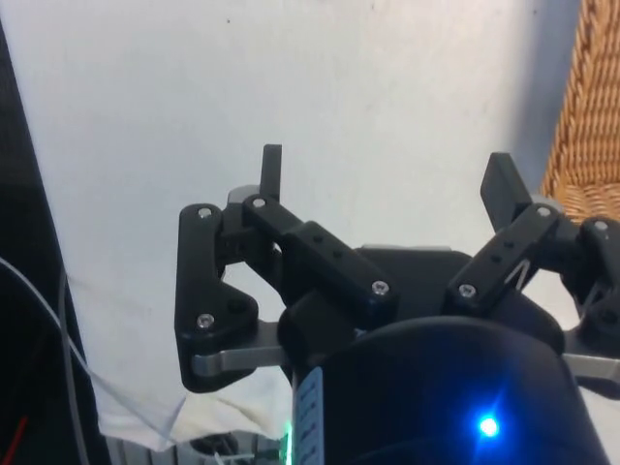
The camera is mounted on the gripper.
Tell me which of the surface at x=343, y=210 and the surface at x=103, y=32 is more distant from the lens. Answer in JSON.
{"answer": "surface at x=343, y=210"}
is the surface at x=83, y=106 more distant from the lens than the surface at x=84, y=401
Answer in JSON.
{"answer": false}
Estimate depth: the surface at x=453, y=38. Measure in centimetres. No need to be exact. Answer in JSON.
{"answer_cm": 48}
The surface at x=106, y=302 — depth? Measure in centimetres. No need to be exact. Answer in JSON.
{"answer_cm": 69}
